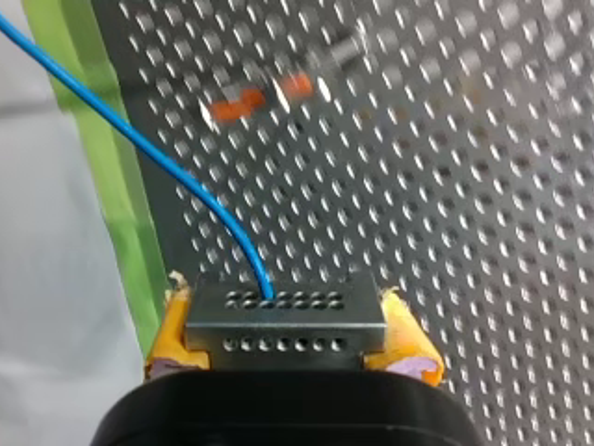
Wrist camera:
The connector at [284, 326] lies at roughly 11.0 cm from the camera.
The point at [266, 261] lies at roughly 38.0 cm from the camera.
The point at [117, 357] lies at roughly 46.3 cm from the camera.
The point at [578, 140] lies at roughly 29.9 cm from the camera.
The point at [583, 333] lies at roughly 33.8 cm from the camera.
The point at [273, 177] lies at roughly 35.4 cm from the camera.
